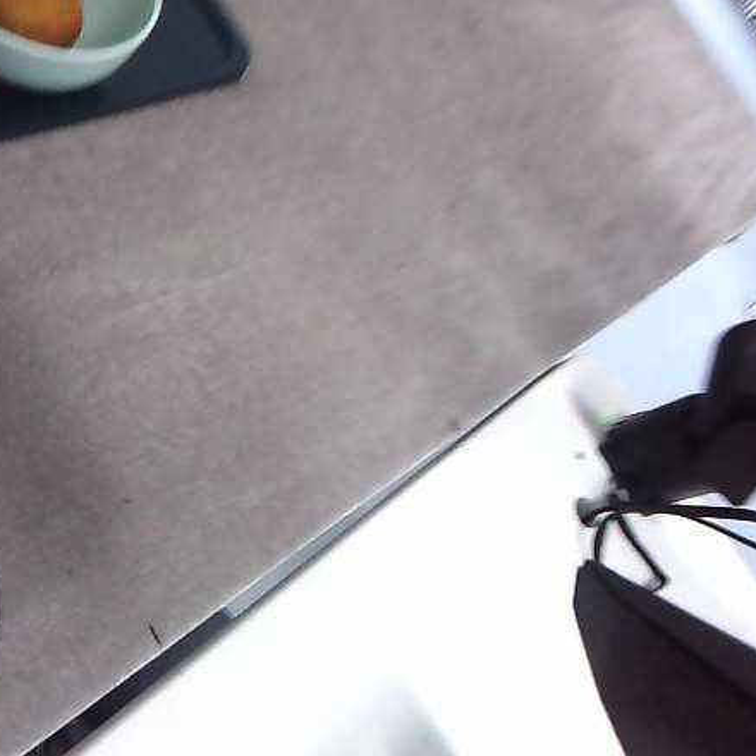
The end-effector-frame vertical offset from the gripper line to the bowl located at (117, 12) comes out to 11.8 cm up.
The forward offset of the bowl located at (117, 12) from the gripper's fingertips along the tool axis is 35.4 cm.
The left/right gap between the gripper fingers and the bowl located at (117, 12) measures 9.2 cm to the left.
